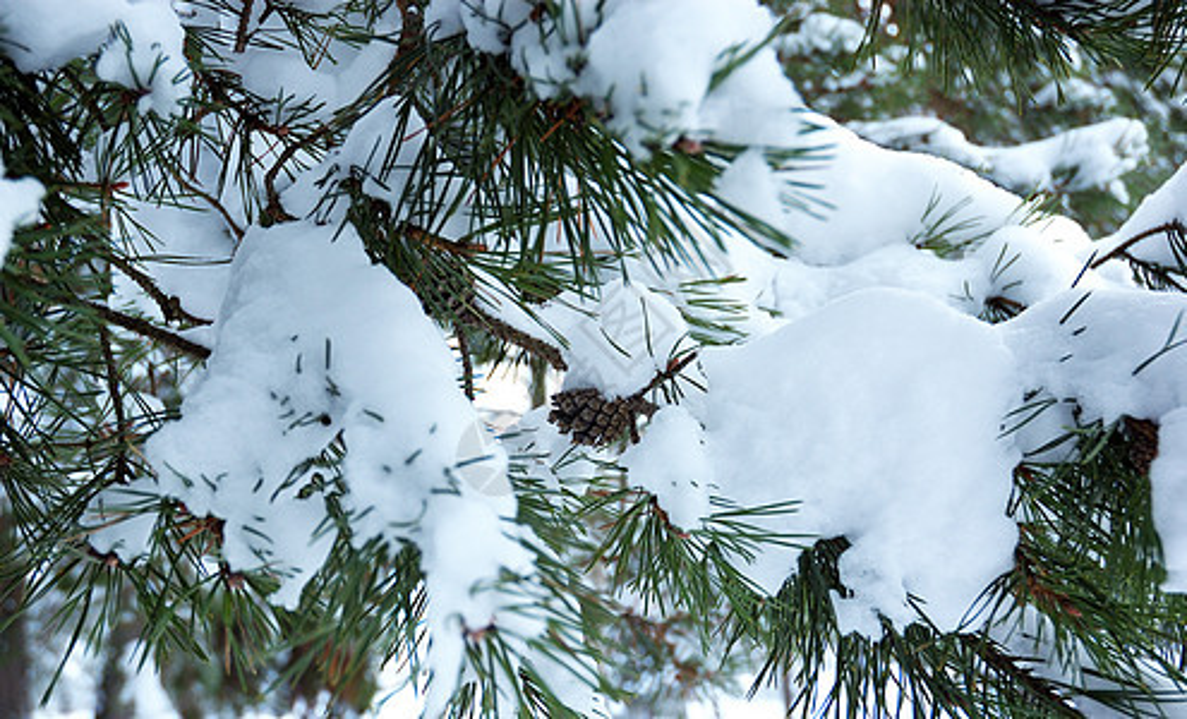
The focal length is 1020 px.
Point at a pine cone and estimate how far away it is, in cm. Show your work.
Pixel: (598, 415)
Endpoints: (550, 413), (651, 413)
Size in the image = 651 − 550 = 101 px
Actual size ≈ 4.4 cm
Distance from the camera = focal length × actual size ÷ size in the image = 1020 × 4.4 ÷ 101 = 44.4 cm
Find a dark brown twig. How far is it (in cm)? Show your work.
Pixel: (116, 406)
Endpoints: (104, 327), (125, 482)
Size in the image = √((125 − 104)² + (482 − 327)²) = 156 px
Actual size ≈ 6.0 cm
Distance from the camera = focal length × actual size ÷ size in the image = 1020 × 6.0 ÷ 156 = 39.2 cm
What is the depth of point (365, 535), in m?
0.30
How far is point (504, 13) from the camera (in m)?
0.33
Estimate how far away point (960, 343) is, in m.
0.41
